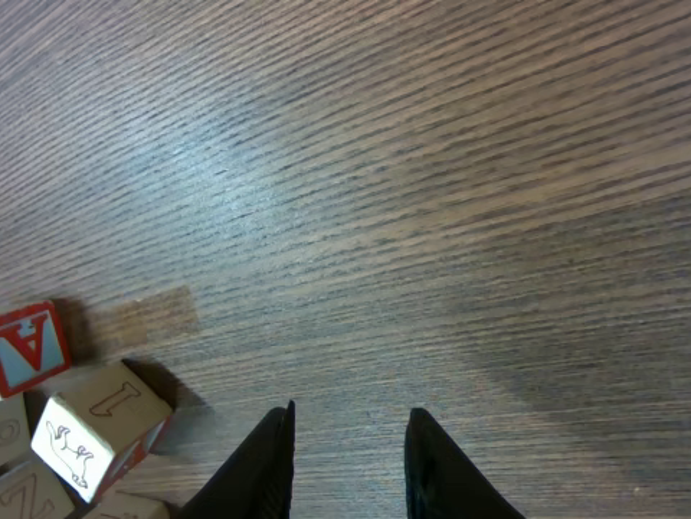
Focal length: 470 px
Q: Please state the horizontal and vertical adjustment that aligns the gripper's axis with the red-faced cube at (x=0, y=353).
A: 124 mm to the left, 28 mm down
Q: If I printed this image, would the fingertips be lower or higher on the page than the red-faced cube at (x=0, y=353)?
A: lower
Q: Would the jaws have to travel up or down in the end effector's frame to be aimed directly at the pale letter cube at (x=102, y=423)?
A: down
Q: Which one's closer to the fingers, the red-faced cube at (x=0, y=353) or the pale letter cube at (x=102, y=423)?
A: the pale letter cube
